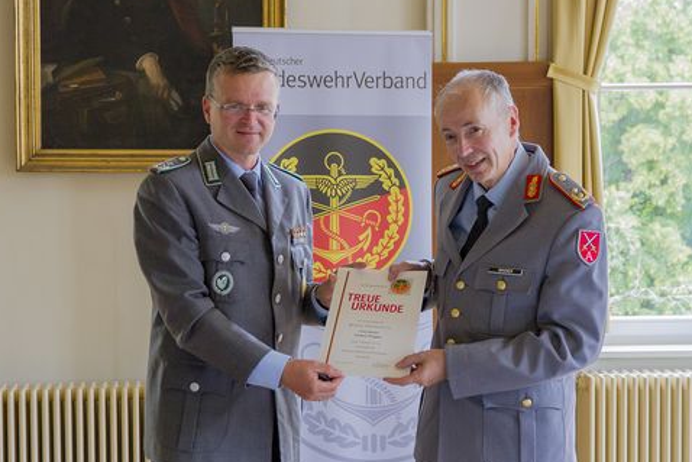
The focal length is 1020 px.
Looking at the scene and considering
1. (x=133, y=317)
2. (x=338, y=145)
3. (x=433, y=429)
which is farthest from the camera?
(x=133, y=317)

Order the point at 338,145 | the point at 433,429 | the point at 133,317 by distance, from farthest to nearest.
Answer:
the point at 133,317 → the point at 338,145 → the point at 433,429

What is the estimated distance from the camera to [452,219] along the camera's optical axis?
7.43 feet

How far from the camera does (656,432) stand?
3954 millimetres

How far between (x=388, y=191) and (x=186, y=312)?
1.26 m

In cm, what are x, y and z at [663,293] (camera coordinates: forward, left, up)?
(430, -134, -26)

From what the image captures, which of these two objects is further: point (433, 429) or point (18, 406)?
point (18, 406)

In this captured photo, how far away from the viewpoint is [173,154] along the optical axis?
3847mm

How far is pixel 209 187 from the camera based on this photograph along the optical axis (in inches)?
89.4

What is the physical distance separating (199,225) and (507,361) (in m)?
0.73

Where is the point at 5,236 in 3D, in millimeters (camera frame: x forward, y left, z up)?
(3870, 1306, -22)

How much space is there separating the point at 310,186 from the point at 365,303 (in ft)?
3.22

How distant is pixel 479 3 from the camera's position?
398 centimetres

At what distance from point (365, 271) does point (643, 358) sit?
7.01ft

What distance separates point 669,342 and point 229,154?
102 inches

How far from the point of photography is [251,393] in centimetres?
226

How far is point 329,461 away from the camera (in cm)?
330

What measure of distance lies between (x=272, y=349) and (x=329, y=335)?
0.14m

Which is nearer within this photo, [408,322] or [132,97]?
[408,322]

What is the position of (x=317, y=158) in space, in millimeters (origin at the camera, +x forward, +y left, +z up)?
(3268, 91, 232)

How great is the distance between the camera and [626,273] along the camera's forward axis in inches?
169

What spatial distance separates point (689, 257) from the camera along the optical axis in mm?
4300
